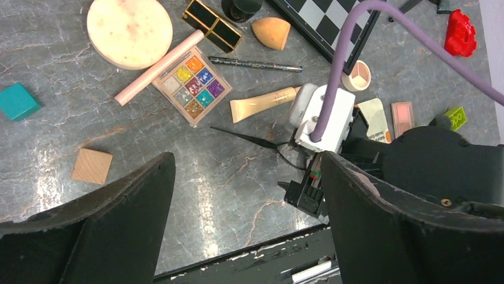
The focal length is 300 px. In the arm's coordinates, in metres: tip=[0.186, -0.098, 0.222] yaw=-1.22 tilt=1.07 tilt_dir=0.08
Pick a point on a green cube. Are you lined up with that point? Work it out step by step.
Green cube: at (15, 101)
Where the gripper would land if it went straight down: (165, 156)
Error right in the picture ≈ -0.139 m
Error up in the picture ≈ 0.049 m
Picture right, in the arm's axes = (cos(yaw), sin(yaw)) = (cos(-1.22), sin(-1.22)) = (0.344, -0.939)
Picture up, in the arm's axes = (-sin(yaw), cos(yaw)) = (0.939, 0.344)
Move = error right · picture right + error up · picture up = -0.139 · (0.344, -0.939) + 0.049 · (0.939, 0.344) = (-0.002, 0.147) m
New position = tip + move = (0.186, -0.098) + (-0.002, 0.147) = (0.184, 0.049) m
Length of the move = √((-0.002)² + 0.147²) = 0.147 m
Lined up (within 0.02 m)? 0.147 ≥ 0.02, so no
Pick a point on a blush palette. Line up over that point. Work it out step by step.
Blush palette: at (191, 84)
Where the gripper would land if it went straight down: (165, 156)
Error right in the picture ≈ 0.027 m
Error up in the picture ≈ 0.086 m
Picture right, in the arm's axes = (cos(yaw), sin(yaw)) = (cos(-1.22), sin(-1.22)) = (0.344, -0.939)
Picture up, in the arm's axes = (-sin(yaw), cos(yaw)) = (0.939, 0.344)
Move = error right · picture right + error up · picture up = 0.027 · (0.344, -0.939) + 0.086 · (0.939, 0.344) = (0.090, 0.004) m
New position = tip + move = (0.186, -0.098) + (0.090, 0.004) = (0.276, -0.094) m
Length of the move = √(0.090² + 0.004²) = 0.090 m
Already lined up (within 0.02 m)? 0.090 ≥ 0.02, so no
